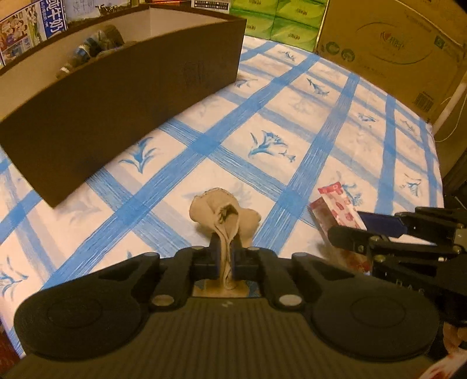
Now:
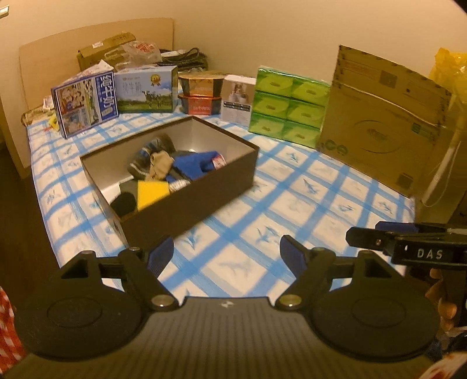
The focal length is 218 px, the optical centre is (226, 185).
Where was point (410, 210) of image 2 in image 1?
[432, 137]
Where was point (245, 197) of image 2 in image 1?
[226, 93]
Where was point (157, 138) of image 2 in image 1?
[99, 30]
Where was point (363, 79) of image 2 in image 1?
out of view
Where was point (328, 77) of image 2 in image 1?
out of view
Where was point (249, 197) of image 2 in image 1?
[233, 93]
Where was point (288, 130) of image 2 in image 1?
[278, 28]
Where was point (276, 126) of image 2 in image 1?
[262, 24]
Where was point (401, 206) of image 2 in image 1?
[423, 130]
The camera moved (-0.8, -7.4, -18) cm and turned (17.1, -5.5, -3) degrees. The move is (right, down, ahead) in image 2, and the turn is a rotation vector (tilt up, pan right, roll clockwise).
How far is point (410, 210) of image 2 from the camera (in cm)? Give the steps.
Same point in image 1: (432, 137)
Lens distortion: too large to triangulate
Estimated depth ≈ 52.1 cm
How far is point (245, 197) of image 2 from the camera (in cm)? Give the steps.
Same point in image 1: (226, 93)
Lens distortion: too large to triangulate
Estimated depth ≈ 52.9 cm
